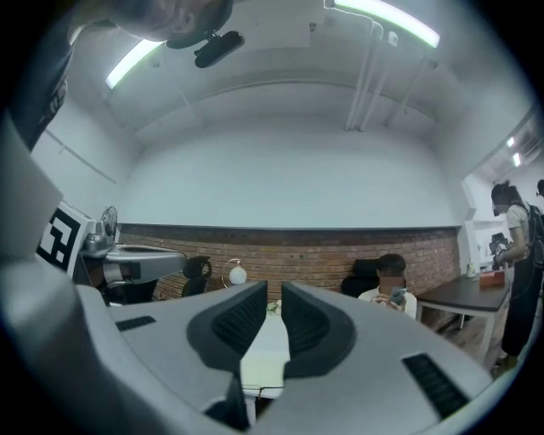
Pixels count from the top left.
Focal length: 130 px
Input: How far away does pixel (x=289, y=279) sit from the point where this was shot (cm)? Number only.
Output: 104.6
Input: How far away does pixel (x=219, y=203) sit from the point where this was shot (cm)? Number only.
Output: 118.9
Input: How far away does pixel (x=279, y=228) sit from the point where this was shot (cm)? Number only.
Output: 110.2
